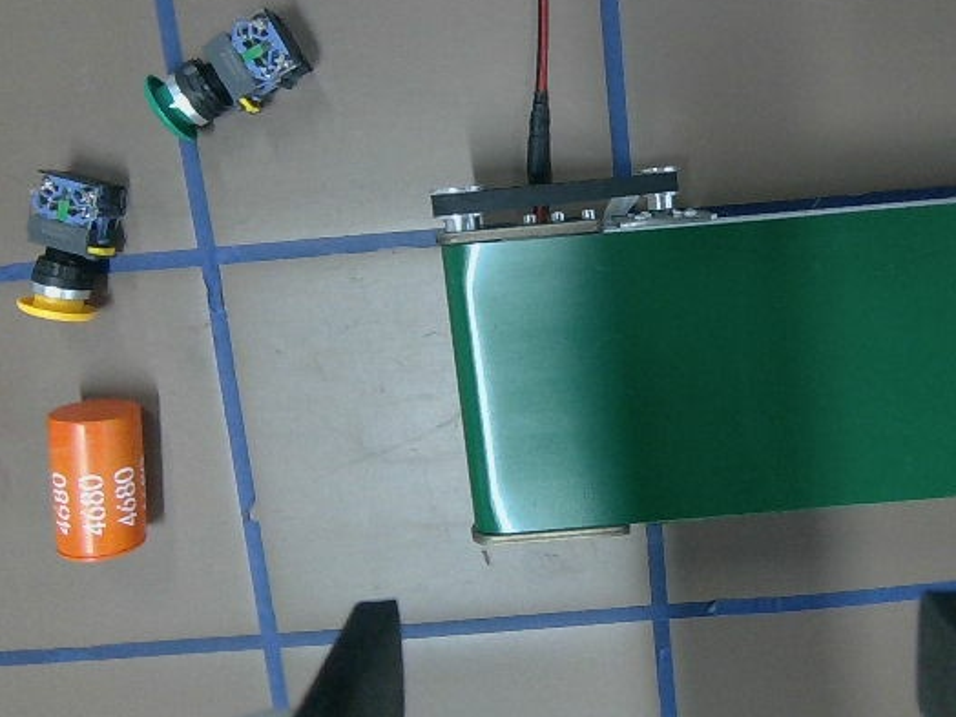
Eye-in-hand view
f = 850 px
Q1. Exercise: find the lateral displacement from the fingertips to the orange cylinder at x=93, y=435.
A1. 28.4 centimetres left to line up with the orange cylinder at x=93, y=435.

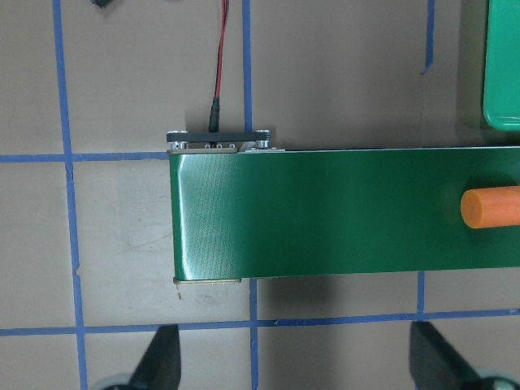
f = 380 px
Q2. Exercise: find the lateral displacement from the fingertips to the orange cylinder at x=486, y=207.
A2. 23.7 centimetres right to line up with the orange cylinder at x=486, y=207.

